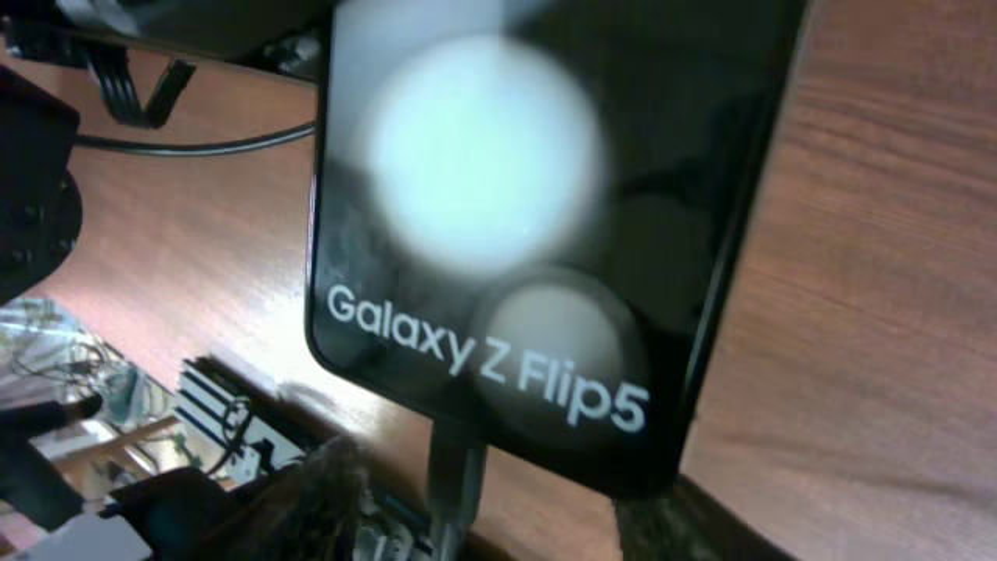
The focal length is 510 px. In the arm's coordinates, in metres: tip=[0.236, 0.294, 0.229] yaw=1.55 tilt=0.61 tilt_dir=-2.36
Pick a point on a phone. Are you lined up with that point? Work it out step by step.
Phone: at (546, 131)
Spot straight below the gripper: (493, 464)
Error right in the picture ≈ 0.017 m
Error up in the picture ≈ 0.056 m
Picture right, in the arm's axes = (cos(yaw), sin(yaw)) = (cos(1.55), sin(1.55)) = (0.021, 1.000)
Picture up, in the arm's axes = (-sin(yaw), cos(yaw)) = (-1.000, 0.021)
Move = error right × picture right + error up × picture up = 0.017 × (0.021, 1.000) + 0.056 × (-1.000, 0.021) = (-0.056, 0.018) m
Target = tip + move = (0.236, 0.294) + (-0.056, 0.018) = (0.180, 0.312) m
Length of the move = √((-0.056)² + 0.018²) = 0.059 m
Lined up (within 0.02 m)? 0.059 ≥ 0.02, so no
